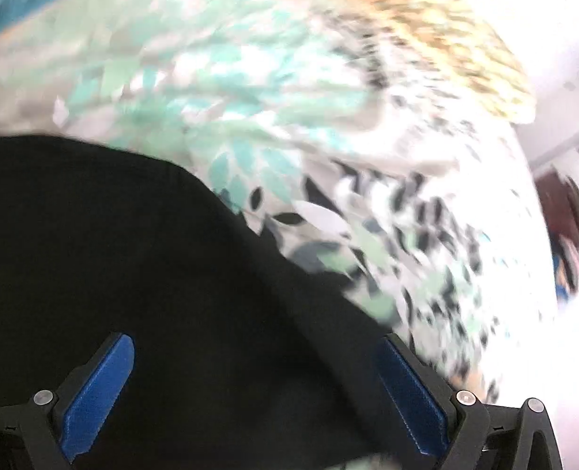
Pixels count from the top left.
Q1. So how far away from us is the surface at (176, 293) in this picture?
A1. 16.0 cm

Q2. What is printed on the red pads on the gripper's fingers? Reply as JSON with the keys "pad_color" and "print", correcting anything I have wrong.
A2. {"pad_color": "blue, not red", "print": "none visible"}

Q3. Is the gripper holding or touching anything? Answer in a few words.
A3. It doesn't appear to be holding anything.

Q4. distance camera the surface at (224, 346)
A4. 16.0 cm

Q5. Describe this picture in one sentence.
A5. A gripper with blue pads on its fingers is over a bed-like surface with a black cloth lying on white fabric printed with green, grey and black leaves.

Q6. camera to the floral bedspread seen at (256, 105) distance pls
A6. 27.9 cm

